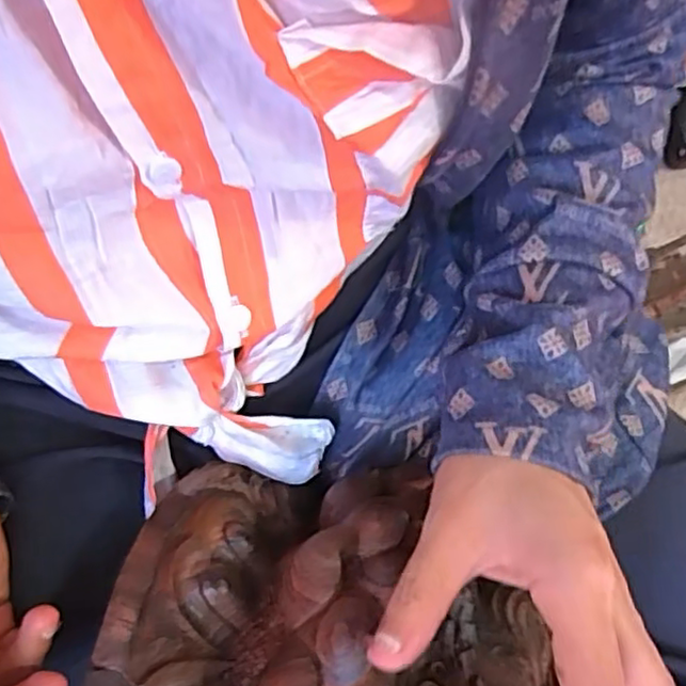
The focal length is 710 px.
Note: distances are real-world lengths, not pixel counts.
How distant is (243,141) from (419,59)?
0.06m

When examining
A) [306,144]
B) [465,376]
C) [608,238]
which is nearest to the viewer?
[306,144]

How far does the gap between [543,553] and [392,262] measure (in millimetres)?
197

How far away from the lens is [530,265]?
32.1cm

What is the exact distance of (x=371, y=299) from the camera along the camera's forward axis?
379 mm

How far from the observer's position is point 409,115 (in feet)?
0.83

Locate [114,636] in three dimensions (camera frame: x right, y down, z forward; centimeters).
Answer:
(-9.4, 12.1, 26.9)

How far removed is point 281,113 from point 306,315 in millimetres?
104

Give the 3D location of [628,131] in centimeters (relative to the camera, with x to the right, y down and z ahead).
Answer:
(12.3, -9.0, 34.3)

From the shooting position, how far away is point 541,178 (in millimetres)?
341

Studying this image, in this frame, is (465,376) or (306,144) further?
(465,376)

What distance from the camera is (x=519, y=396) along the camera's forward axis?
0.907 ft

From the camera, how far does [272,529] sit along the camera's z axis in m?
0.34

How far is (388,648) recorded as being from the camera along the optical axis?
23.5 cm

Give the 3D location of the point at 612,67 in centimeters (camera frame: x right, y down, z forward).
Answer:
(11.6, -11.8, 34.7)

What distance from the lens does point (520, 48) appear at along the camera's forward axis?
25.7 centimetres

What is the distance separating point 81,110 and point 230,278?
3.70 inches

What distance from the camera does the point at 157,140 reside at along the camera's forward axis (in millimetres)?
243

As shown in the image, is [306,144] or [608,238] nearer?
[306,144]

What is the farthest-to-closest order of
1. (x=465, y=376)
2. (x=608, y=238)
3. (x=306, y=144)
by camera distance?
(x=608, y=238)
(x=465, y=376)
(x=306, y=144)

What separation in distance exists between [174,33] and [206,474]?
0.20 meters

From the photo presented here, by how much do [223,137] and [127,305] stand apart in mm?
81
